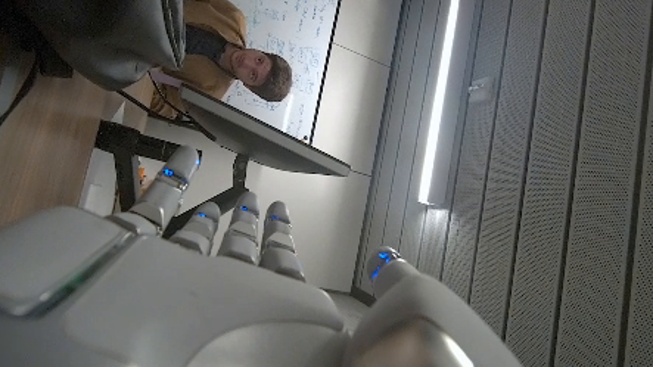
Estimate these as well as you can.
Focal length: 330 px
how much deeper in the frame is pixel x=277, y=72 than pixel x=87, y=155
1.00 m
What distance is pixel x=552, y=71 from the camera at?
1.56 m
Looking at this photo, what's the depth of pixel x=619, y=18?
1.35 m
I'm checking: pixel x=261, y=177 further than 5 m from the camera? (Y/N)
N
